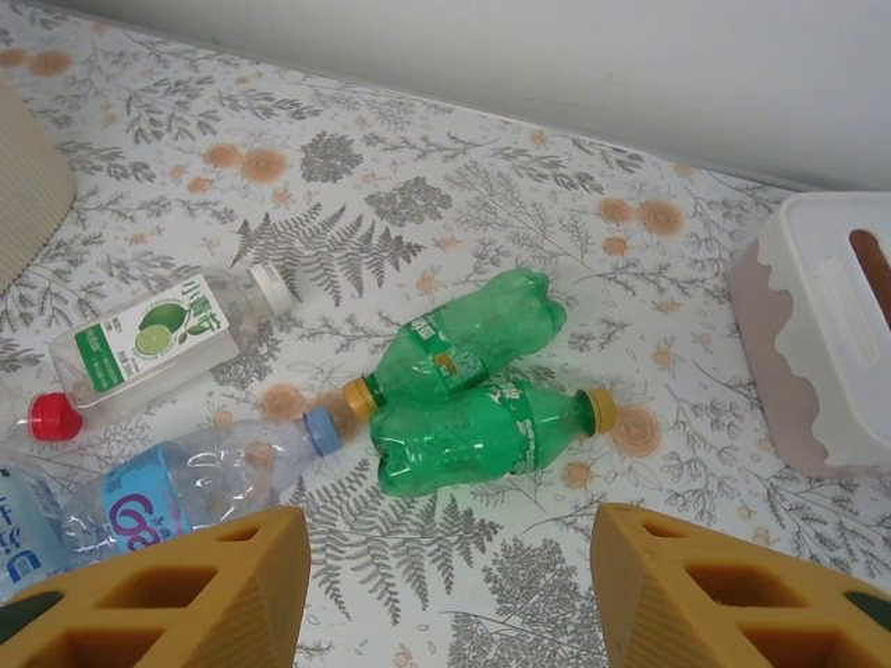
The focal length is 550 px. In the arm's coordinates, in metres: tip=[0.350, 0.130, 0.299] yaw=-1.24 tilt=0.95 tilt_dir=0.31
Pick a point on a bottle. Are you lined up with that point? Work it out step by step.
Bottle: at (499, 430)
Where the gripper would land if it went straight down: (436, 600)
Error right in the picture ~ 0.037 m
Error up in the picture ~ 0.091 m
Picture right, in the arm's axes = (cos(yaw), sin(yaw)) = (cos(-1.24), sin(-1.24)) = (0.325, -0.946)
Picture up, in the arm's axes = (-sin(yaw), cos(yaw)) = (0.946, 0.325)
Move = error right * picture right + error up * picture up = 0.037 * (0.325, -0.946) + 0.091 * (0.946, 0.325) = (0.098, -0.005) m
Target = tip + move = (0.350, 0.130) + (0.098, -0.005) = (0.448, 0.125) m
Distance to move = sqrt(0.098**2 + (-0.005)**2) = 0.098 m
Lined up (within 0.02 m)? 0.098 >= 0.02, so no
